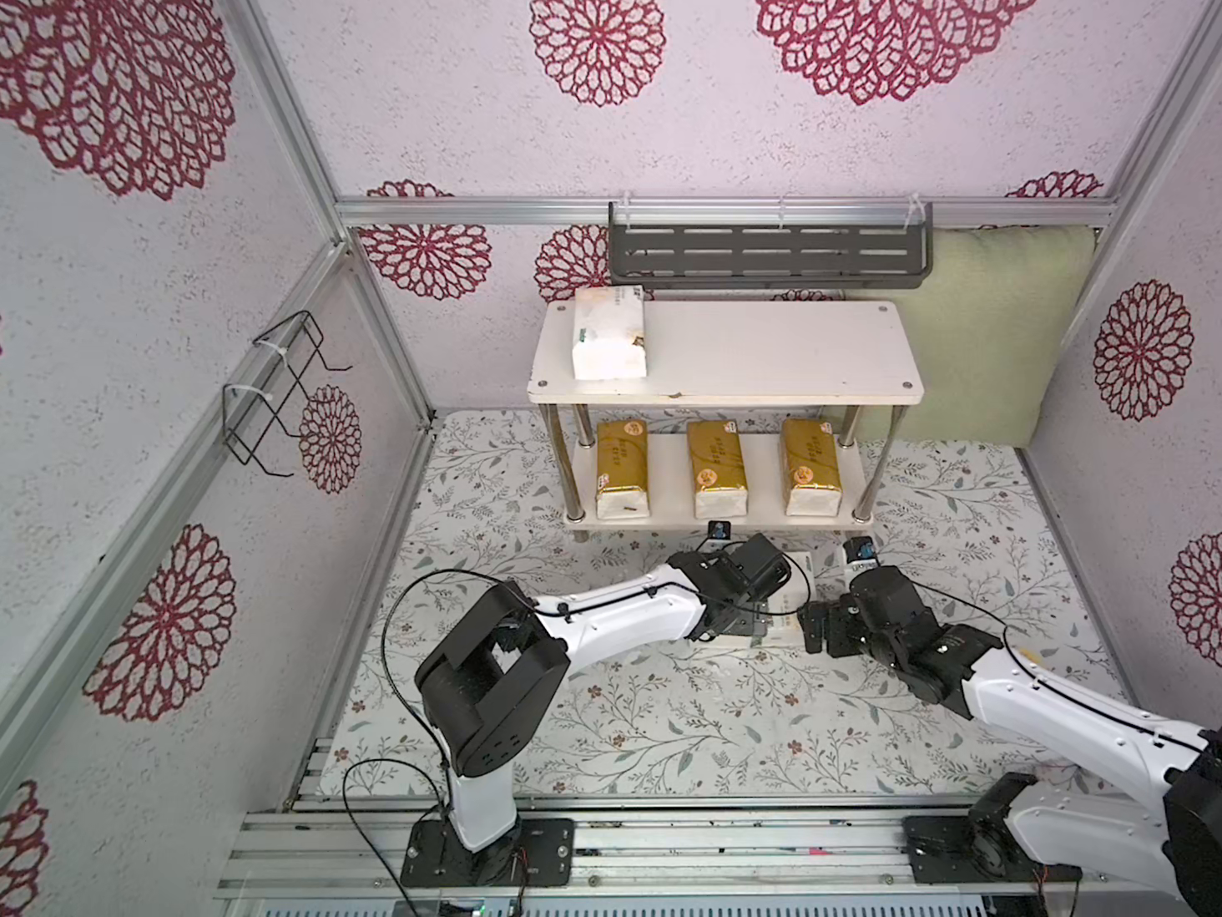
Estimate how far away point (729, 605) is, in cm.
63.6
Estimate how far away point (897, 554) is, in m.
1.031
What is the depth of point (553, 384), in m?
0.791
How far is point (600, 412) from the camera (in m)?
1.245
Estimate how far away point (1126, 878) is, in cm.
53.5
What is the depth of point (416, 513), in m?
1.107
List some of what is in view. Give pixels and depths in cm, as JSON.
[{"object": "aluminium base rail", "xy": [729, 857], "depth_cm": 76.5}, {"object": "green fabric cushion", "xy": [985, 326], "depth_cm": 99.1}]
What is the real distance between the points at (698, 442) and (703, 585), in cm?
42.3
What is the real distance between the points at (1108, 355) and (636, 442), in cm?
78.5
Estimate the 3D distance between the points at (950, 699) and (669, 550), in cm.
52.4
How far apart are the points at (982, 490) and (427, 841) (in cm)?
101.3
